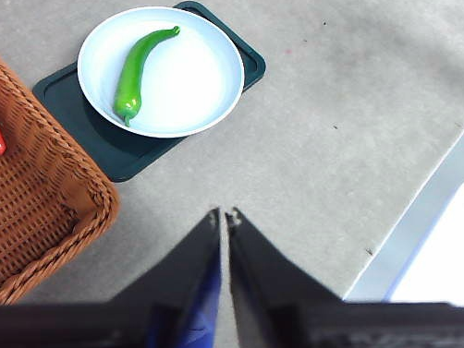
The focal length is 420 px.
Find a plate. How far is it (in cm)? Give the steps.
Position in the image: (194, 72)
Edges: (78, 72), (243, 72)
Size in the image = 243 - 78 = 165 px
Actual size: about 20.3 cm
Depth = focal length * actual size / size in the image = 420 * 20.3 / 165 = 51.7 cm
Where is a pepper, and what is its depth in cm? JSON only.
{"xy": [128, 100], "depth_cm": 48.6}
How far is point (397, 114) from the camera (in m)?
0.582
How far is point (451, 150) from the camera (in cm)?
57.7
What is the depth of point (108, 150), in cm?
47.6
